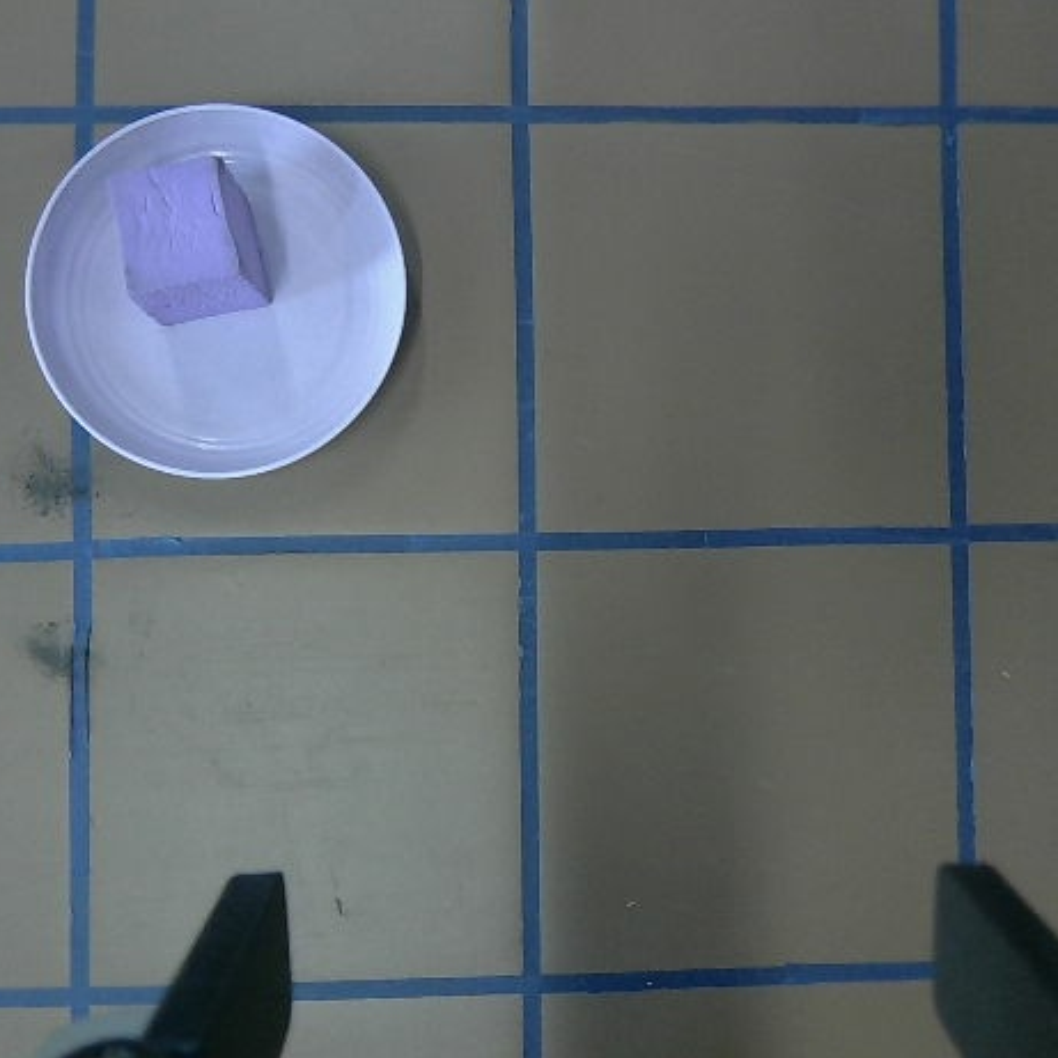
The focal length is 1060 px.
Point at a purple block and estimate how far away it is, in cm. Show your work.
Pixel: (184, 221)
Edge pixels: (173, 164), (203, 315)
Apparent size = √((203 − 173)² + (315 − 164)²) = 154 px
True size ≈ 7.6 cm
Depth = focal length × true size / apparent size = 1060 × 7.6 / 154 = 52.3 cm
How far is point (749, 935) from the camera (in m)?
0.577
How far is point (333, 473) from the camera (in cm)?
58.2
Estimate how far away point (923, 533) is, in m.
0.592
